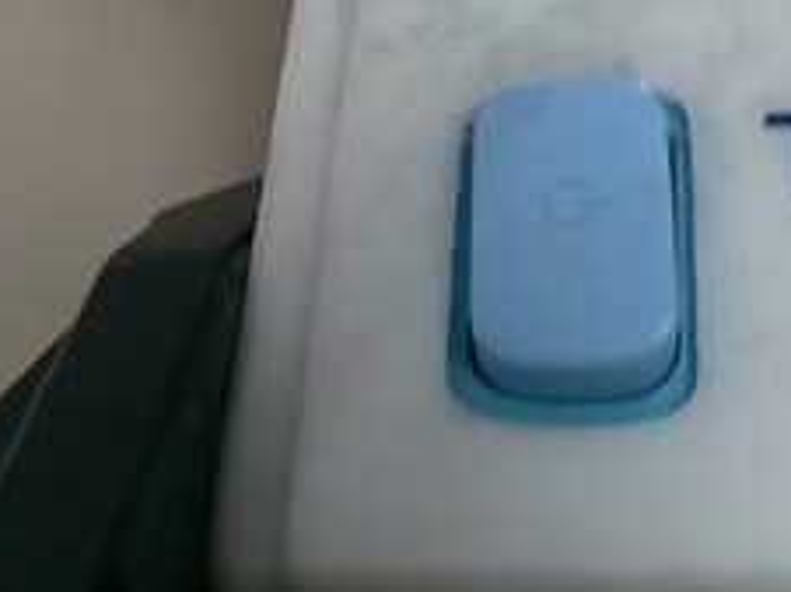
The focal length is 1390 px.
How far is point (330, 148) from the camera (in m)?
0.080
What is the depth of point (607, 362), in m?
0.070
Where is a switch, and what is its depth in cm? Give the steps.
Position in the image: (572, 246)
Opposite edges: (572, 78), (572, 418)
Size in the image = 418 - 78 = 340 px
Real size ≈ 1.9 cm
Distance = focal length * real size / size in the image = 1390 * 1.9 / 340 = 7.8 cm
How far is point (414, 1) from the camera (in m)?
0.086
